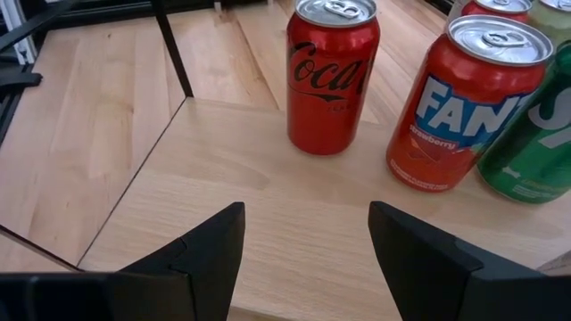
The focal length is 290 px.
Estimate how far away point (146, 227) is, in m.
0.22
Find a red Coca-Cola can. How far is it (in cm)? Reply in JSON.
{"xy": [334, 30], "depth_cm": 18.0}
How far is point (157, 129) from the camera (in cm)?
35.7
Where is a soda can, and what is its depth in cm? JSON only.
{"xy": [483, 69], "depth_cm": 15.7}
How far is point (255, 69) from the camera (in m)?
0.44
